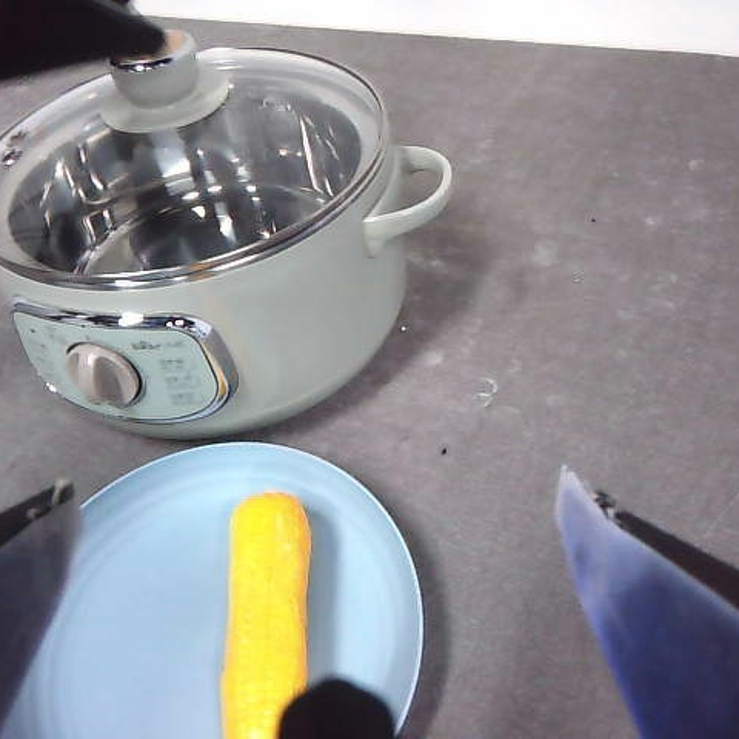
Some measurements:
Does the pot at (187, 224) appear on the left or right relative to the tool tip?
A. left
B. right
A. left
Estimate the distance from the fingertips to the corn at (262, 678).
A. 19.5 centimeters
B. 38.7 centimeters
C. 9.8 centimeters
A. 19.5 centimeters
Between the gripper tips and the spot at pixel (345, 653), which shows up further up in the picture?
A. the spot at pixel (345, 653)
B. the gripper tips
B. the gripper tips
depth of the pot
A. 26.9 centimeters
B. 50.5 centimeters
B. 50.5 centimeters
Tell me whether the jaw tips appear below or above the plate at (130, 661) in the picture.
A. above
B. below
A. above
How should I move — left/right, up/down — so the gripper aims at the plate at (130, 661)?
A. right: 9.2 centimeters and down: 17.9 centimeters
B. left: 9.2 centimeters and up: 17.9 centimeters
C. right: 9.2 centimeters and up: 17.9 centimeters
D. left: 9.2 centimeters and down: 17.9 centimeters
D. left: 9.2 centimeters and down: 17.9 centimeters
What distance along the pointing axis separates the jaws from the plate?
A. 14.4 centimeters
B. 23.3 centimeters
A. 14.4 centimeters
